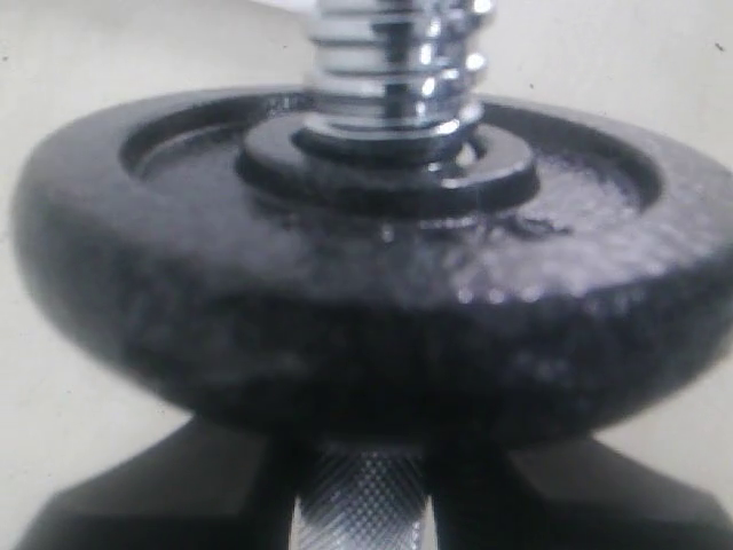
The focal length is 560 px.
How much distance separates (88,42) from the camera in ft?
0.852

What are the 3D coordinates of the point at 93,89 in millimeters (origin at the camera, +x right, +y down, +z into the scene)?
(-122, -72, 255)

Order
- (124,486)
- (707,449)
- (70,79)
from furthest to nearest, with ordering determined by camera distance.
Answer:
(70,79) → (707,449) → (124,486)

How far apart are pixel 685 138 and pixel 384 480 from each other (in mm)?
217

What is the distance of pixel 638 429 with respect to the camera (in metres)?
0.221

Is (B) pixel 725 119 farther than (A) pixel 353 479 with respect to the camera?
Yes

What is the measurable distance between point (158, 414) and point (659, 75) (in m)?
0.255

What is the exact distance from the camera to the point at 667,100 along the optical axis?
0.814 ft

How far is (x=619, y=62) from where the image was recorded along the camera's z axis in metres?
0.252

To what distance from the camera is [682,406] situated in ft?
0.727

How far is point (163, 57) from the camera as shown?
25.8 cm

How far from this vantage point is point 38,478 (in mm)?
218

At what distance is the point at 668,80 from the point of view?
25.0 cm

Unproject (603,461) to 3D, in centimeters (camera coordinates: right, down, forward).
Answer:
(3.1, 2.8, 7.4)

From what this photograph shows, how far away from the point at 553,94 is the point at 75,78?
214 mm

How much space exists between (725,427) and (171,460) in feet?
0.735

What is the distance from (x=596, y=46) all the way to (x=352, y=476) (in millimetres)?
229

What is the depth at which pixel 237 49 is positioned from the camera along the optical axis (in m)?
0.258

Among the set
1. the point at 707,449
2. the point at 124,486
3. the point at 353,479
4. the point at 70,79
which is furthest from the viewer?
the point at 70,79

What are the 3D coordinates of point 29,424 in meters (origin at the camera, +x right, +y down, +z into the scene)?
(-0.131, 0.068, 0.222)

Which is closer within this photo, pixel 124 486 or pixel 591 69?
pixel 124 486

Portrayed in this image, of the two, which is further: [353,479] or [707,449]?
[707,449]

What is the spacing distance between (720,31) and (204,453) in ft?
0.929
